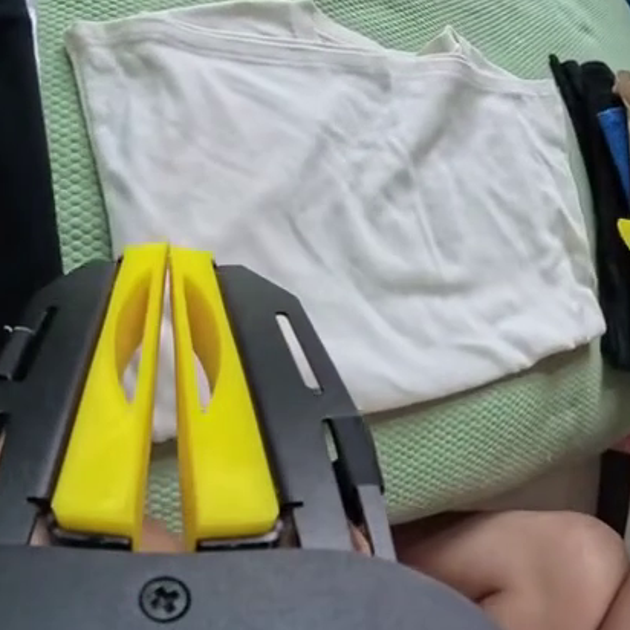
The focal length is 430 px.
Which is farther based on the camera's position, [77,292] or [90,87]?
[90,87]

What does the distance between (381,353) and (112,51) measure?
0.973ft

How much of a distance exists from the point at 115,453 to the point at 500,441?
15.53 inches

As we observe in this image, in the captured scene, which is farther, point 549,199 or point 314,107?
point 549,199

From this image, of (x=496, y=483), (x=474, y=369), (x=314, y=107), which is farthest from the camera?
(x=496, y=483)

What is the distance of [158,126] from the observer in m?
0.26

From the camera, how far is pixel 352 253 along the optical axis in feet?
1.06

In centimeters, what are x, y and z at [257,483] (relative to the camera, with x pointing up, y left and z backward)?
(-2.9, 0.9, -7.1)

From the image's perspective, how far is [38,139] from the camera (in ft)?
0.55

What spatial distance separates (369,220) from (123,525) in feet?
0.99

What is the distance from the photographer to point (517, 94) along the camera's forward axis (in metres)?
0.45

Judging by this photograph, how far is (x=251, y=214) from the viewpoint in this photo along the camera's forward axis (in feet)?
0.94

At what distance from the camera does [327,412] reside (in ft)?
0.28

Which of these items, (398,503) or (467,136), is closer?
(398,503)

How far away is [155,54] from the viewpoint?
10.10 inches

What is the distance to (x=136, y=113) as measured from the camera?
0.25m

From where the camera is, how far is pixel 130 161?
0.24 meters

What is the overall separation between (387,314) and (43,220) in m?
0.25

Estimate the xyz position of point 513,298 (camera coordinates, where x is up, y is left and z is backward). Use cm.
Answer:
(1.1, -18.9, -39.8)

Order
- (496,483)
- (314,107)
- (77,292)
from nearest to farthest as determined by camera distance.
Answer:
(77,292)
(314,107)
(496,483)

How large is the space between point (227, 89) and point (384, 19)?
0.684ft

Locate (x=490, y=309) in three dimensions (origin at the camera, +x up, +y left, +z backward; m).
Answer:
(0.002, -0.158, -0.382)

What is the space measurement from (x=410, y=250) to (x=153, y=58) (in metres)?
0.24
